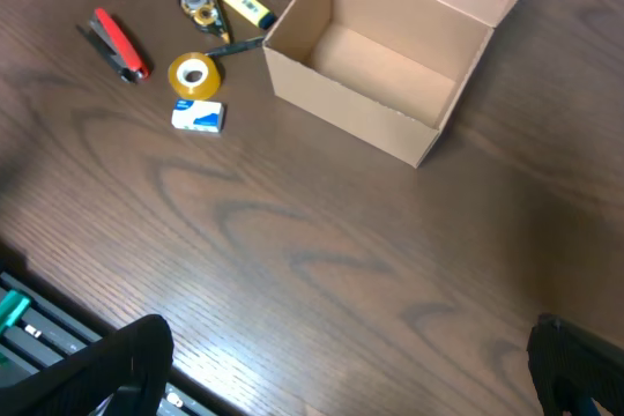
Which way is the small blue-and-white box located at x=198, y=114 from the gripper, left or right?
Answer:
The answer is left.
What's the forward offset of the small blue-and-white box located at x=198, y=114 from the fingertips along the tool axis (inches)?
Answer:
14in more.
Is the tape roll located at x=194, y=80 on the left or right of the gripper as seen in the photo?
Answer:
Should be left.
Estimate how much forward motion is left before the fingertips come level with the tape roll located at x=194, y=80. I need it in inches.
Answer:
Close to 16in.
